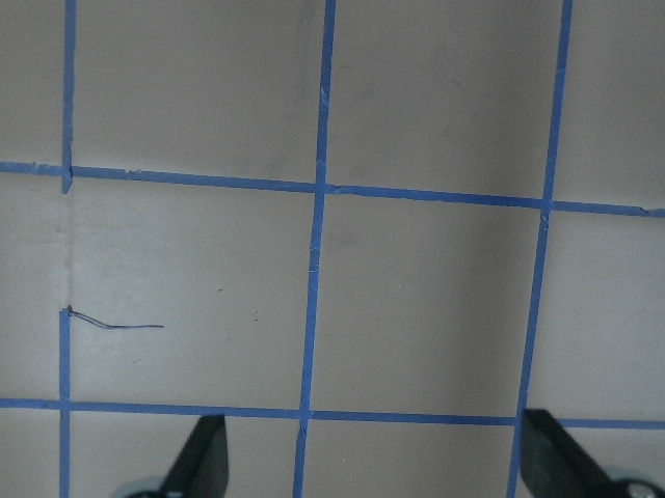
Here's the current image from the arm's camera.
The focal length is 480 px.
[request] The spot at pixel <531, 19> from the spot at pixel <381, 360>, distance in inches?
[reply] 15.0 inches
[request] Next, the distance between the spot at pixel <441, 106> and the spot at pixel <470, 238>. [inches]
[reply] 5.4 inches
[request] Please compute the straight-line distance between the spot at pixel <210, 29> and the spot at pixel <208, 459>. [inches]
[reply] 17.4 inches
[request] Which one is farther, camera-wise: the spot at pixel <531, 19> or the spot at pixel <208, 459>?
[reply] the spot at pixel <531, 19>
